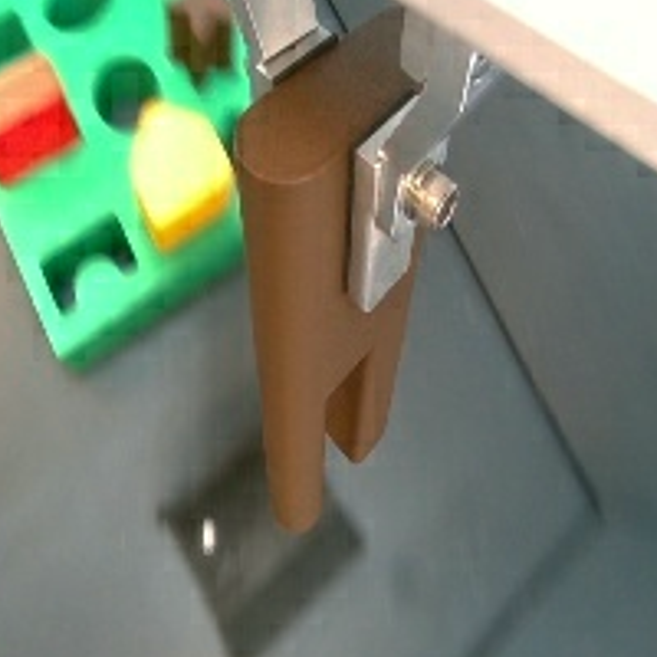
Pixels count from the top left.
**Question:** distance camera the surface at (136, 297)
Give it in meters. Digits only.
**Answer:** 0.37

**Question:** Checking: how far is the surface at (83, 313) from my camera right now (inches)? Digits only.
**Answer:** 14

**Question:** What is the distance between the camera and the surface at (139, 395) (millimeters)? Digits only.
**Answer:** 409

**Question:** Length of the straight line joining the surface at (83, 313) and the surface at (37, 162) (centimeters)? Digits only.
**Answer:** 9

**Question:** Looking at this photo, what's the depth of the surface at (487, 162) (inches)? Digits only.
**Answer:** 19

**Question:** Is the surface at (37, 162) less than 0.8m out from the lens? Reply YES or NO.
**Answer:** YES

